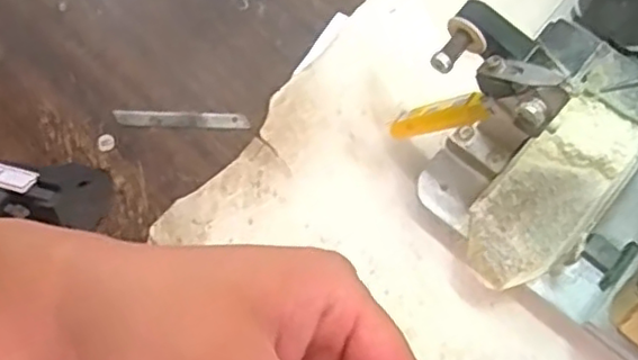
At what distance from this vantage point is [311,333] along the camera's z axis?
0.769 feet

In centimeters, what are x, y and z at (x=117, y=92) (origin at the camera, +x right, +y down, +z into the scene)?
(-12.4, -5.4, 43.5)

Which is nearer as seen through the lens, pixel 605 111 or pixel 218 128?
pixel 605 111

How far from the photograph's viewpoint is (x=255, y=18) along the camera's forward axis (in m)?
0.443

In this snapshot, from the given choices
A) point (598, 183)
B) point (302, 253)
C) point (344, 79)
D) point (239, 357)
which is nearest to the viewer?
point (239, 357)

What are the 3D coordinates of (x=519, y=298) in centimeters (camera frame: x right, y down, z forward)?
(10.9, 6.4, 38.3)

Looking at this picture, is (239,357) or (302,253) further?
(302,253)

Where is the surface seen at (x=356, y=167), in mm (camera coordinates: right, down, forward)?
(22, -8, 407)

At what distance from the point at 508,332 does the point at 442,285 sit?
42mm

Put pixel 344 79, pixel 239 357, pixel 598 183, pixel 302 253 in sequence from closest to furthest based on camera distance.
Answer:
pixel 239 357
pixel 302 253
pixel 598 183
pixel 344 79

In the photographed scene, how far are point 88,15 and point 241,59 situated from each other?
0.356ft

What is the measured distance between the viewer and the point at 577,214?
1.226ft

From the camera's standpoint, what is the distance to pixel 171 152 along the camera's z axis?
1.378ft

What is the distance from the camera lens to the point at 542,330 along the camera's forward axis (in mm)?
380

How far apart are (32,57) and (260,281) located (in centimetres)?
29.0

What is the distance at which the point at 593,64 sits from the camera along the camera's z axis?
1.221 ft

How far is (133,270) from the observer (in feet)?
0.795

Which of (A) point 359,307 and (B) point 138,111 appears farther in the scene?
(B) point 138,111

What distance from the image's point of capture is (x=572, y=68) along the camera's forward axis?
0.953 feet

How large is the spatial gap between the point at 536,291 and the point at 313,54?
188 mm

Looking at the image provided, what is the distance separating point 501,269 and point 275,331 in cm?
17.2

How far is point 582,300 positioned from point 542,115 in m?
0.140

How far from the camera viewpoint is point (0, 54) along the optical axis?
44.9cm
